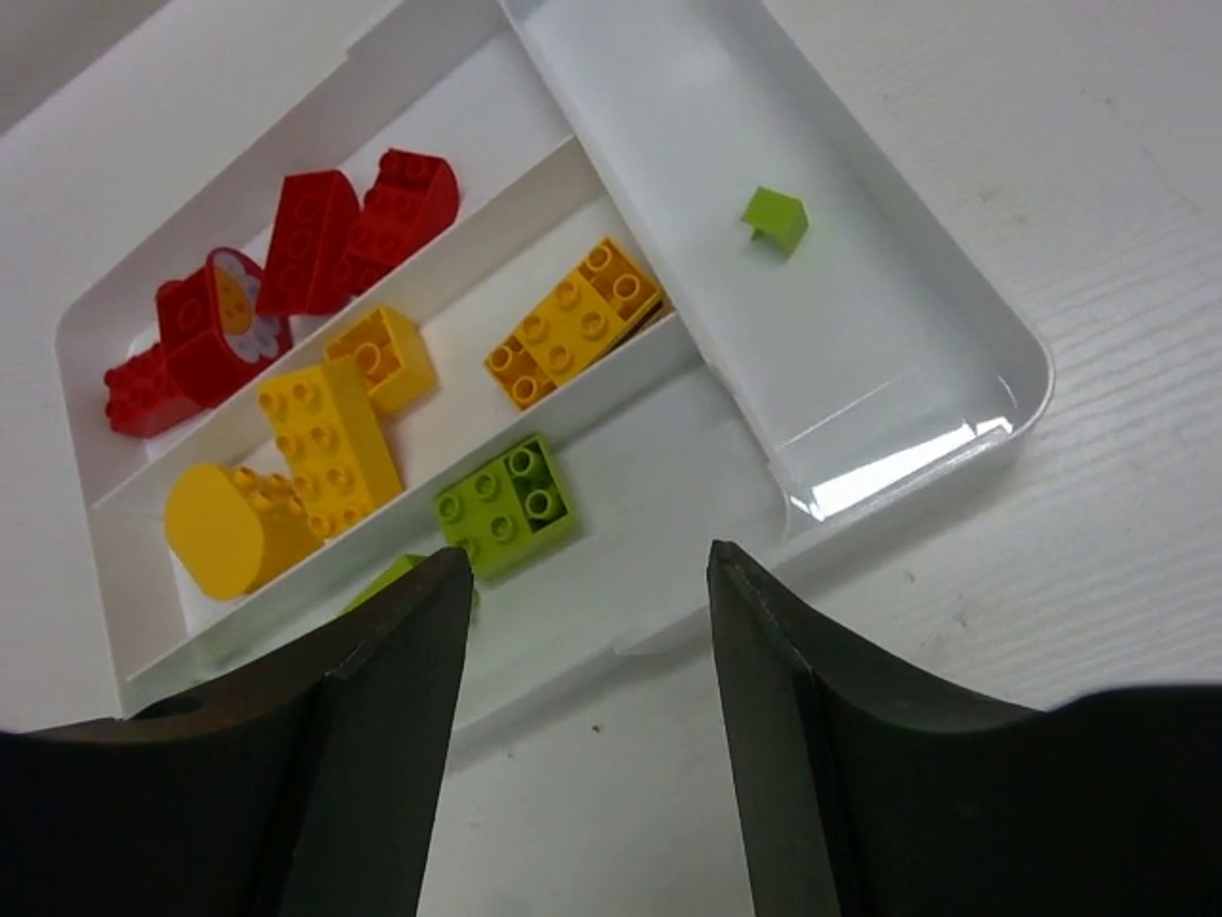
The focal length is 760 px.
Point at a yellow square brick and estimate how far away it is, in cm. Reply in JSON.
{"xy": [388, 348], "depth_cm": 29.6}
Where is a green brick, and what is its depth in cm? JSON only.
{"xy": [506, 514], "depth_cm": 25.0}
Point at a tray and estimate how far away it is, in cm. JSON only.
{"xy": [808, 396], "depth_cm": 24.3}
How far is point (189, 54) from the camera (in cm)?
41.6
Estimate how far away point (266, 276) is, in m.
0.317
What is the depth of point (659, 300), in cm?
25.3
